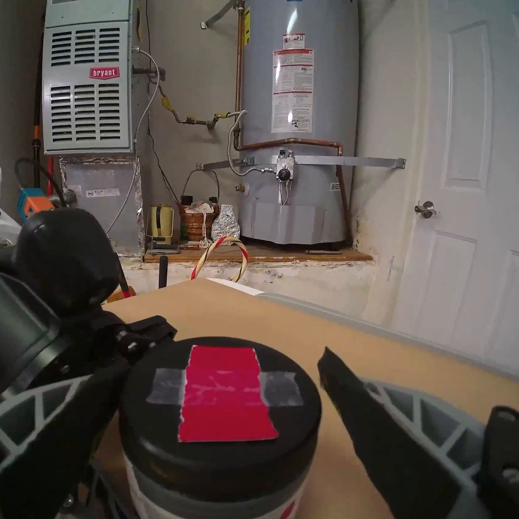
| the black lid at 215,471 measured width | 62 mm |
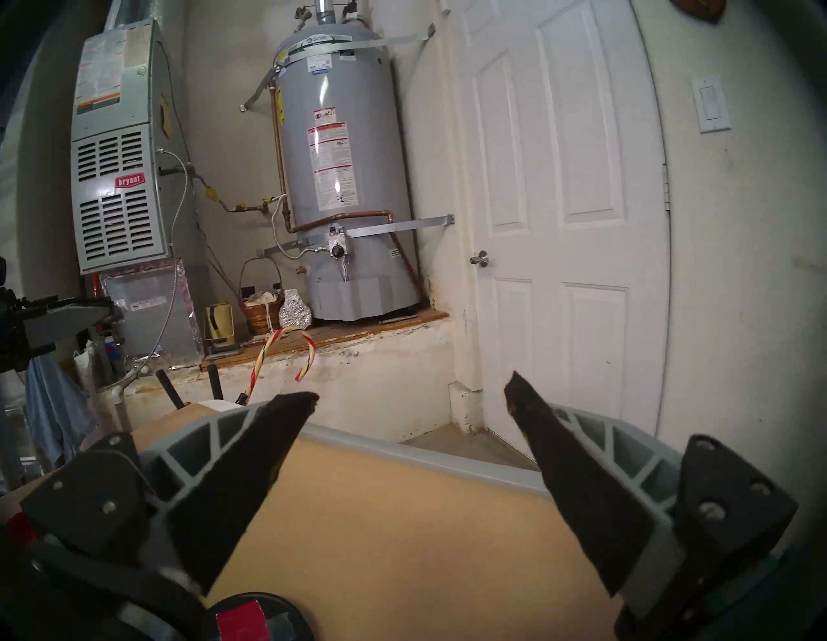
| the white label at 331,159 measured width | 185 mm |
